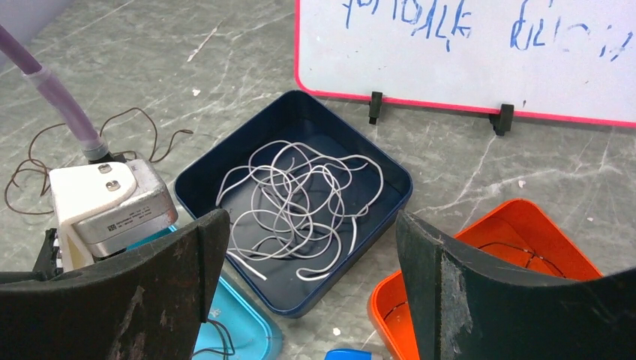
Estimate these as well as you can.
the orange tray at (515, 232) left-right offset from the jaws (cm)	20.9 right
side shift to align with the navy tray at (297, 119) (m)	0.030 left
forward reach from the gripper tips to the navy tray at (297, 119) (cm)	24.8
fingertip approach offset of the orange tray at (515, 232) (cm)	9.6
